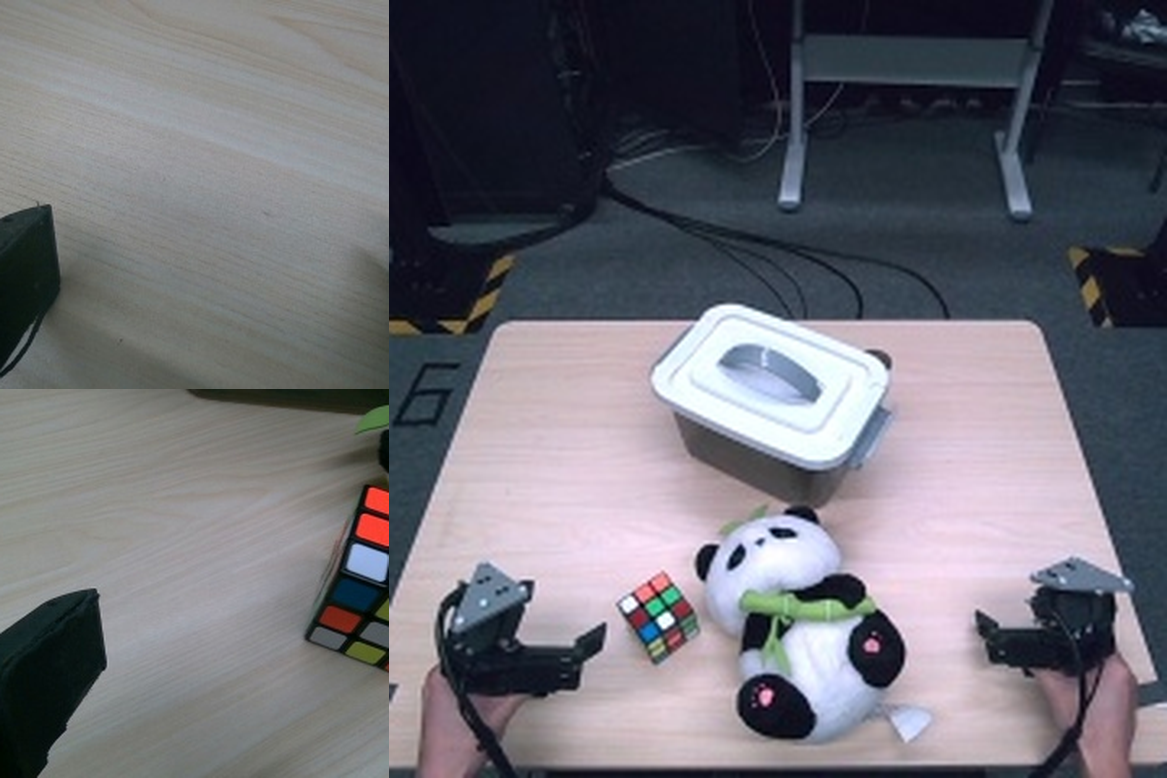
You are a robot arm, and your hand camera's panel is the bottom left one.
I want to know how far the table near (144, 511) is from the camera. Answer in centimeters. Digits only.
22.1
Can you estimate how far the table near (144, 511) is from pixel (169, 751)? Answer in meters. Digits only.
0.137
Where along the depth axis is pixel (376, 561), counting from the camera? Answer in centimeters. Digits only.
12.6
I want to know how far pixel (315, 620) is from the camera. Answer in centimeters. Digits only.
15.3
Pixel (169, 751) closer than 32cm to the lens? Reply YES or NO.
YES.
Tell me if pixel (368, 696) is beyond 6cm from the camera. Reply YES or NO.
YES.
